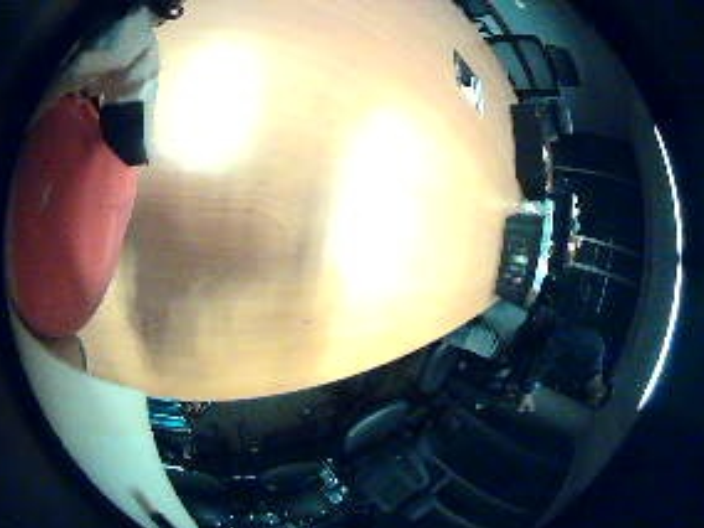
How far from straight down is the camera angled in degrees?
37

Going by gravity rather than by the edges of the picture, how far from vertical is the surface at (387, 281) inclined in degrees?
90

